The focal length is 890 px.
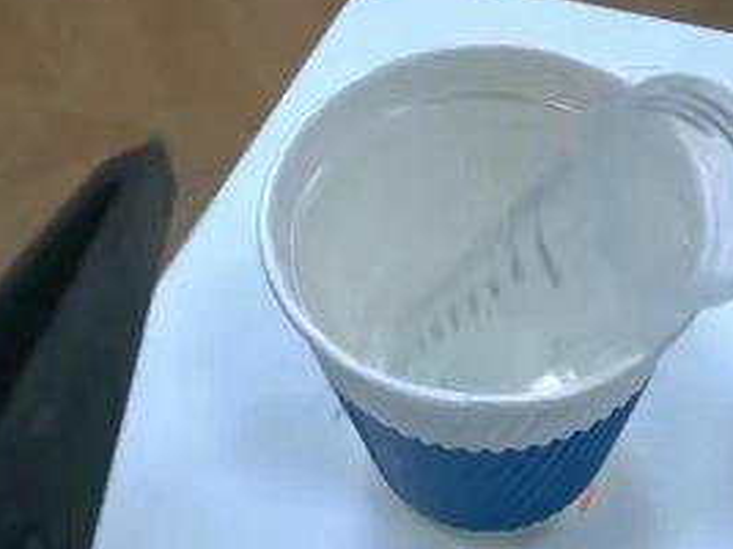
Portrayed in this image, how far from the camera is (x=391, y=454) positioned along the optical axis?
16.7cm

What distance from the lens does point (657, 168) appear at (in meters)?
0.15

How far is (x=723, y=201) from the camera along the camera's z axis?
0.14 meters

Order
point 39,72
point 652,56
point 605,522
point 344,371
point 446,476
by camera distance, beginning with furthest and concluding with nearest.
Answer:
1. point 39,72
2. point 652,56
3. point 605,522
4. point 446,476
5. point 344,371

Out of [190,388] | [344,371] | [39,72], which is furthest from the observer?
[39,72]

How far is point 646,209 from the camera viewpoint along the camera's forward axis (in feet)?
0.48

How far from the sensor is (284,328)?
0.24 m

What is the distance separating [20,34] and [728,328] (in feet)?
4.69

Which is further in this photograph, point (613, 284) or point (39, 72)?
point (39, 72)

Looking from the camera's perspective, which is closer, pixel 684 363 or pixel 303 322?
pixel 303 322

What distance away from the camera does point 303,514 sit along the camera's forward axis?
212 millimetres

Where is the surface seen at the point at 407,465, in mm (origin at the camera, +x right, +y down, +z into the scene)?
(8, 35, 166)

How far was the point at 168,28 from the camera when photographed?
1.40 metres

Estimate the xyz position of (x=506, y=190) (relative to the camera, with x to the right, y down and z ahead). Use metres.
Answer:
(0.027, -0.016, 0.169)

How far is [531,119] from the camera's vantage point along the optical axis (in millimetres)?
165

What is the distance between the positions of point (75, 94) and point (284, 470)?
48.71 inches

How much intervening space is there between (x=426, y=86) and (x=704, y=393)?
0.356ft

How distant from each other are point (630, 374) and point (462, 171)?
0.06m

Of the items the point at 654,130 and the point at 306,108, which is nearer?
the point at 654,130

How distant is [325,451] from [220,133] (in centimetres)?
108.9

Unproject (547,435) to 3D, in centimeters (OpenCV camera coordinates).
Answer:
(2.9, 2.5, 13.9)

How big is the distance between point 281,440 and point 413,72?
0.332 ft

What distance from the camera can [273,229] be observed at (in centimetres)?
14.3
